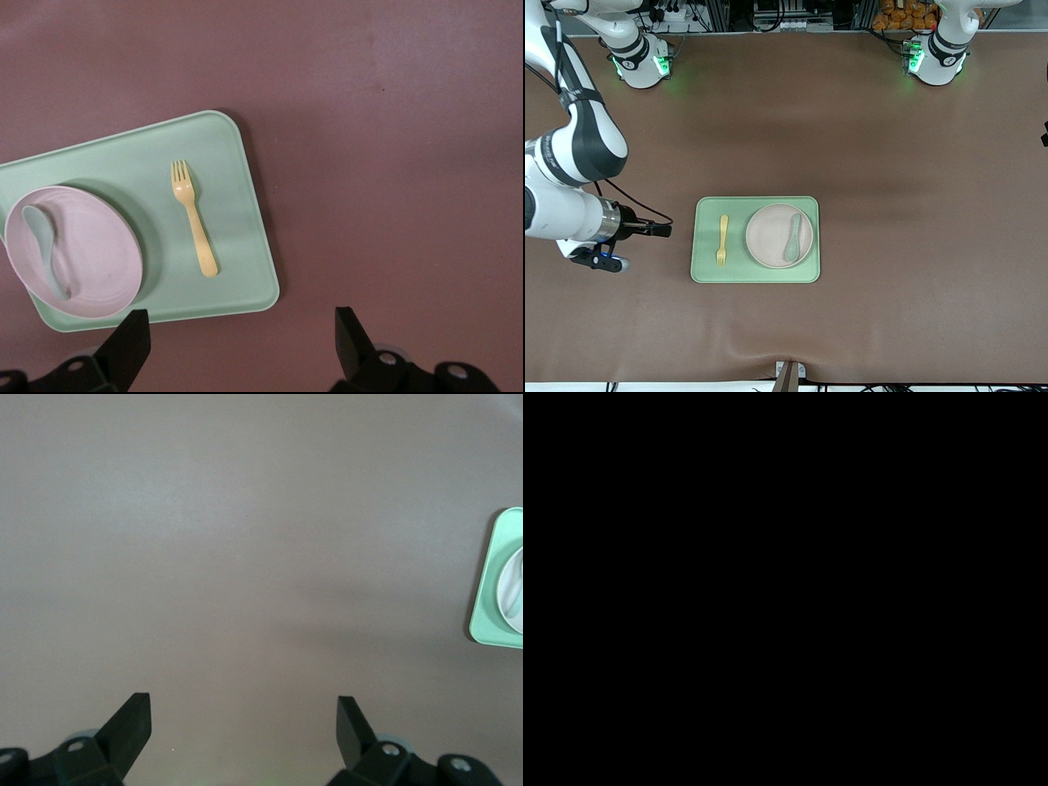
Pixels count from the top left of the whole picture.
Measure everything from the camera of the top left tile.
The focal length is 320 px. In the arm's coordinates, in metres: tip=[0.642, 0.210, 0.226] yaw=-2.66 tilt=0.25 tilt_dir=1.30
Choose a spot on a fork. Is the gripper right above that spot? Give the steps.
Fork: at (194, 216)
Spot straight below the gripper: (285, 191)
Gap right in the image ≈ -0.113 m
Gap up in the image ≈ -0.033 m
Image right, in the arm's axes = (cos(yaw), sin(yaw)) = (cos(-2.66), sin(-2.66)) = (-0.886, -0.463)
Image up, in the arm's axes = (-sin(yaw), cos(yaw)) = (0.463, -0.886)
Move = gap right × image right + gap up × image up = -0.113 × (-0.886, -0.463) + (-0.033) × (0.463, -0.886) = (0.085, 0.082) m
New position = tip + move = (0.642, 0.210) + (0.085, 0.082) = (0.727, 0.292) m
Distance to move = √(0.085² + 0.082²) = 0.118 m
Lined up (within 0.02 m)? 0.118 ≥ 0.02, so no
